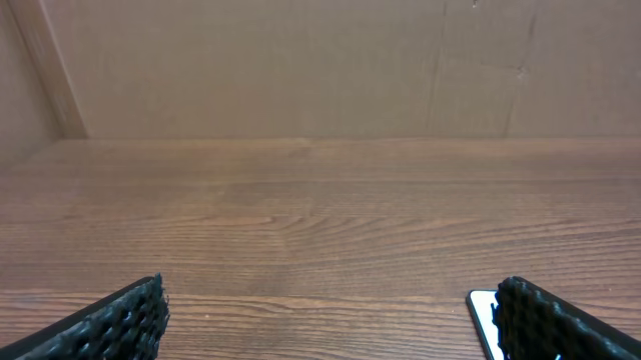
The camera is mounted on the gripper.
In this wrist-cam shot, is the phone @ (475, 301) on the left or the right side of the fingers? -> right
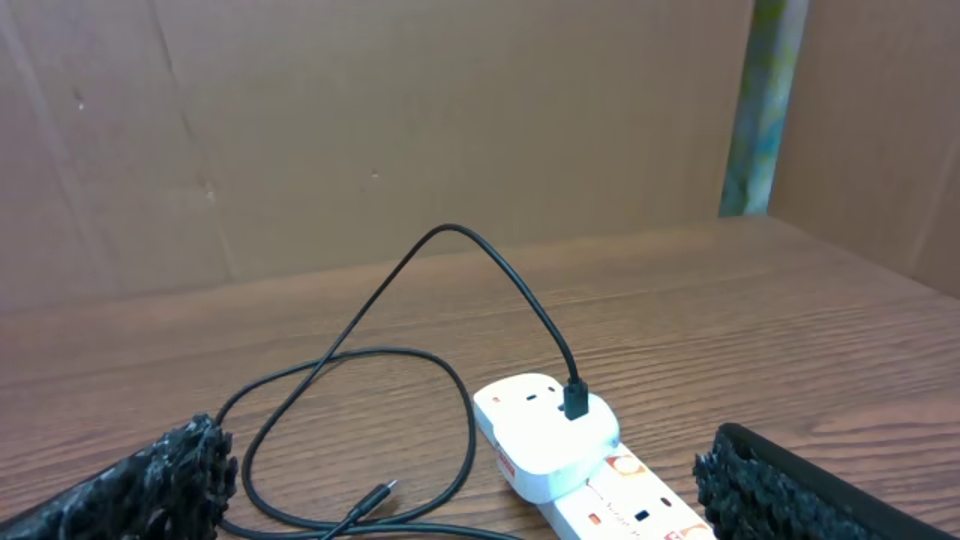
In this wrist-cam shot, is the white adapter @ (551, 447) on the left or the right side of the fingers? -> right
